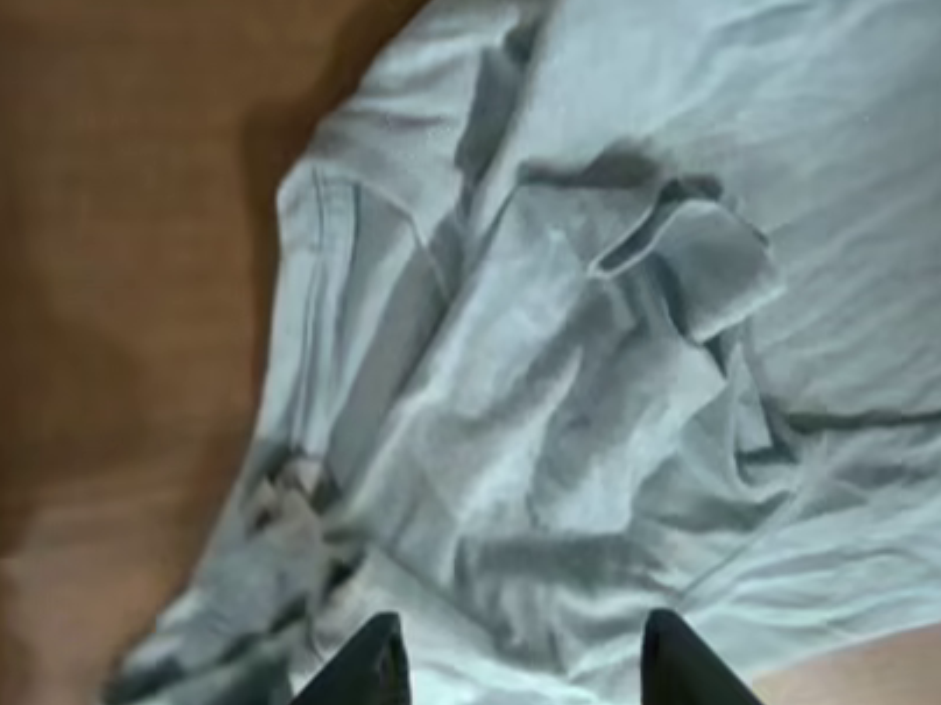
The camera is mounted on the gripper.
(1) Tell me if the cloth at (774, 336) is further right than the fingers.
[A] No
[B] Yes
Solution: [B]
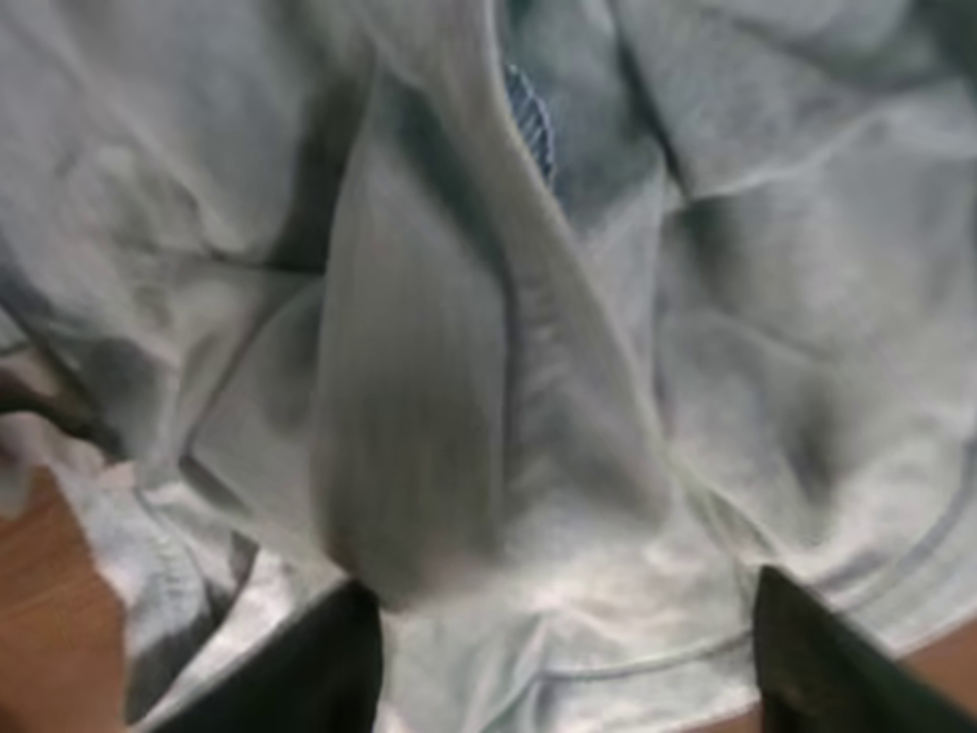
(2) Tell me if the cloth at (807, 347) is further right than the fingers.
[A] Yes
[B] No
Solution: [A]
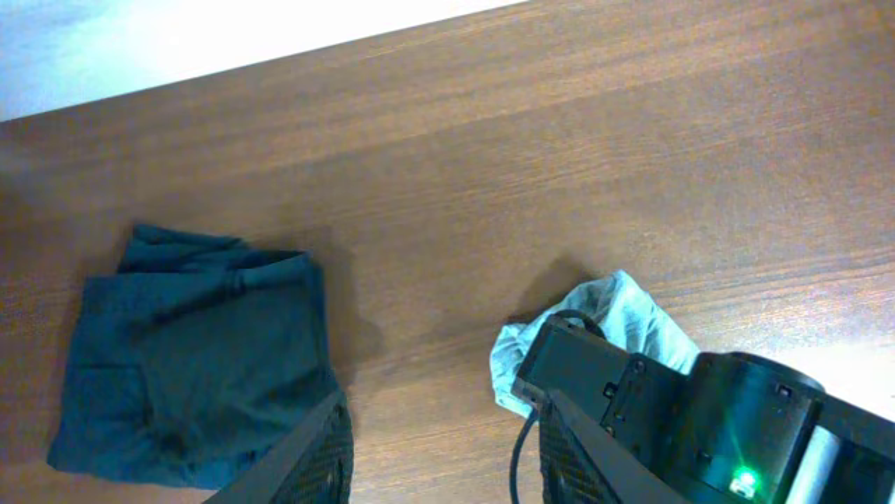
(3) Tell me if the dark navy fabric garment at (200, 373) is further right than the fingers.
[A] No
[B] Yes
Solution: [A]
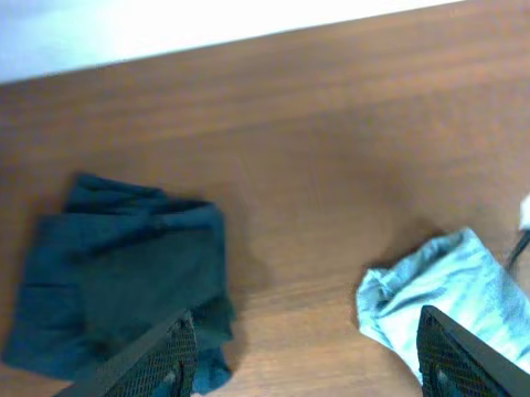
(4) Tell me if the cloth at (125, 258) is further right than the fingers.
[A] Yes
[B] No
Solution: [B]
